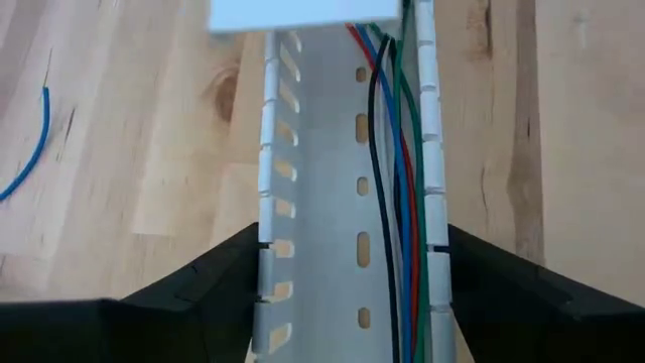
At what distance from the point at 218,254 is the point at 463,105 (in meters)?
0.120

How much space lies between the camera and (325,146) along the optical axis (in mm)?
138

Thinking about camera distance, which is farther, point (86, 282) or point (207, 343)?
point (86, 282)

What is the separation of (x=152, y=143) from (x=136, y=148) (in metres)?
0.011

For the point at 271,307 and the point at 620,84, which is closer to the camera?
the point at 271,307

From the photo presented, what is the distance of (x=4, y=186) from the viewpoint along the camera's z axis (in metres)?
0.198

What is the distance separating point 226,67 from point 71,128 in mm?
106

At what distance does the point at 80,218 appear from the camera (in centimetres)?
17.9

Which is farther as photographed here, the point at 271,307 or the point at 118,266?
the point at 118,266

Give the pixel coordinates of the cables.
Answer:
(395,192)

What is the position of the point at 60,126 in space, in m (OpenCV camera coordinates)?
(-0.162, -0.035, 0.198)

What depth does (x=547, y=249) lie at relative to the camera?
0.408 feet

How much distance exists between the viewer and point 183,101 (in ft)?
0.591

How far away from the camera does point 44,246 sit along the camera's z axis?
0.180 metres

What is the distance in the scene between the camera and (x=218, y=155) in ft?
0.548

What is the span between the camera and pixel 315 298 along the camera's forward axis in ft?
0.410

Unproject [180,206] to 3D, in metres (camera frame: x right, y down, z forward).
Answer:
(-0.074, 0.011, 0.166)
